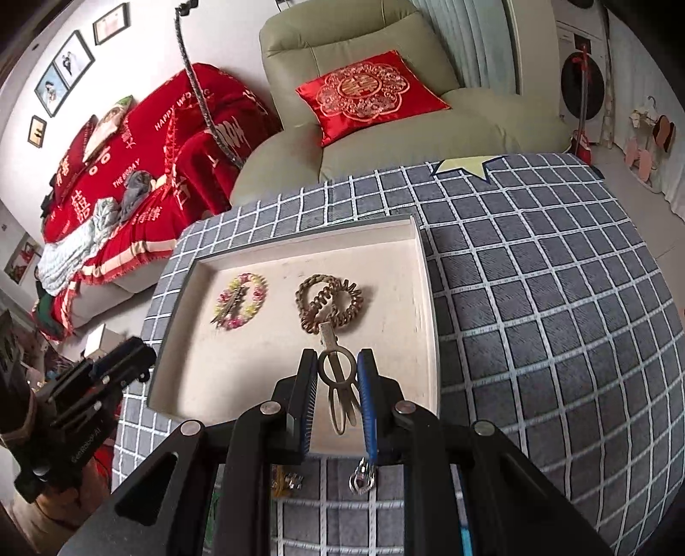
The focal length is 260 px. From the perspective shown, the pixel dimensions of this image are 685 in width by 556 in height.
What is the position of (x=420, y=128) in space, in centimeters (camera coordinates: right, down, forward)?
(22.0, -42.5, 56.2)

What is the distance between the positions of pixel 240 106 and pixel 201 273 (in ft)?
3.73

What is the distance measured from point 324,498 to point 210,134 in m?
0.98

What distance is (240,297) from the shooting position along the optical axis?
0.29 meters

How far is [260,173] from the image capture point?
0.61 m

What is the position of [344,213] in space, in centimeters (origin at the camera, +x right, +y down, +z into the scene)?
(1.2, -10.0, 32.5)

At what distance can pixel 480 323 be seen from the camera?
0.646 feet

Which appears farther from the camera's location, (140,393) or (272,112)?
(272,112)

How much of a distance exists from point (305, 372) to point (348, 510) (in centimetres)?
14.5

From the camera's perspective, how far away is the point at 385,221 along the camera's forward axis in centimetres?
25.1

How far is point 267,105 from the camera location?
119.6 cm

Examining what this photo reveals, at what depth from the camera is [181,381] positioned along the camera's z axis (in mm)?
260

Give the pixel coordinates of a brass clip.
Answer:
(338,387)

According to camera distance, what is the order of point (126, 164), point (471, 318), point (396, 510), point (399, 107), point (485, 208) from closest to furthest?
point (396, 510) → point (471, 318) → point (485, 208) → point (399, 107) → point (126, 164)

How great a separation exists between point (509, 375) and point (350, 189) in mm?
304

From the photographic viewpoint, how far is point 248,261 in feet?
1.05

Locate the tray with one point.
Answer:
(422, 274)

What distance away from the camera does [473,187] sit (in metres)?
0.28

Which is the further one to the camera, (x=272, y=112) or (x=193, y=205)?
(x=272, y=112)
